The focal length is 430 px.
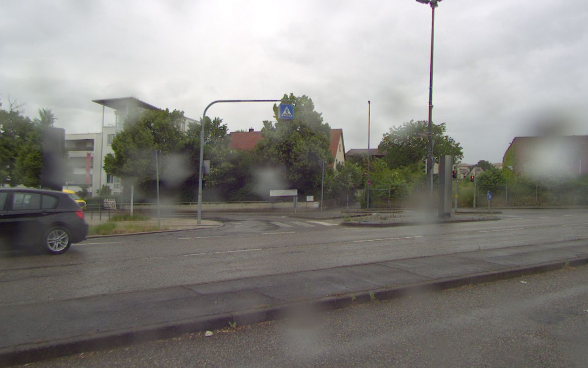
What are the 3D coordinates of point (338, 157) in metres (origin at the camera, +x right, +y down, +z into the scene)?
(6.66, -3.83, 66.73)

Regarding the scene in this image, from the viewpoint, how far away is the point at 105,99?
66.4 m

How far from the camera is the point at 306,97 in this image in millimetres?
43958

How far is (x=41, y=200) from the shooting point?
8.87m

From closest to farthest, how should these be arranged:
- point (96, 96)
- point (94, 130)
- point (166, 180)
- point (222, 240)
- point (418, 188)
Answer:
point (222, 240) → point (418, 188) → point (166, 180) → point (96, 96) → point (94, 130)

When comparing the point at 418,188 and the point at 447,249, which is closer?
the point at 447,249

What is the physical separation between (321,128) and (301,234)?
3281 cm

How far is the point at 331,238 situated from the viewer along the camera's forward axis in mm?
11977

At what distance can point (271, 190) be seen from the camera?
4612 cm

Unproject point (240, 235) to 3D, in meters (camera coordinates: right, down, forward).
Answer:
(-1.60, 1.44, 12.56)

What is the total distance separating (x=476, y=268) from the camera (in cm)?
738

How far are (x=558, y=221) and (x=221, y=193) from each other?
3405cm

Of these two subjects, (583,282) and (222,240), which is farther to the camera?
(222,240)

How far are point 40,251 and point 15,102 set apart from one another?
196 feet

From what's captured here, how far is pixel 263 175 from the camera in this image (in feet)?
150

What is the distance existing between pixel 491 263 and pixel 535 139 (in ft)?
252

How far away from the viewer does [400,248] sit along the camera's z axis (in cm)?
1023

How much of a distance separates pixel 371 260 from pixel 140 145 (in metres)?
22.5

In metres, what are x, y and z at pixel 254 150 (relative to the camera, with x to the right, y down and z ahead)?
(-4.18, -3.37, 44.86)

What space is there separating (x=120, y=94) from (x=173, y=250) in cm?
6181

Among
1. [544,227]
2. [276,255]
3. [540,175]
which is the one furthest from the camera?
[540,175]

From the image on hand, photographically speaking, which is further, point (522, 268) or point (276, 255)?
point (276, 255)

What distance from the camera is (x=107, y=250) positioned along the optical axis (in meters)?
9.14
